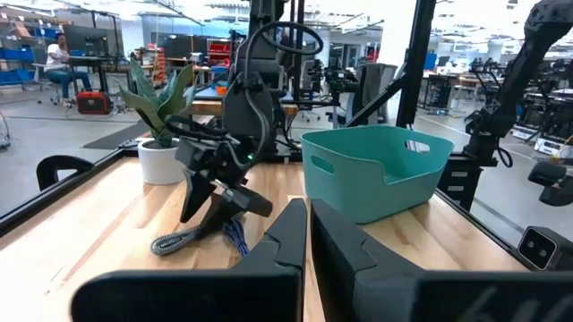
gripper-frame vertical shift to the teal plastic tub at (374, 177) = Down by 11.7cm.
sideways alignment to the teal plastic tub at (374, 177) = Right by 12.1cm.
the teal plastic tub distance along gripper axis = 31.4cm.
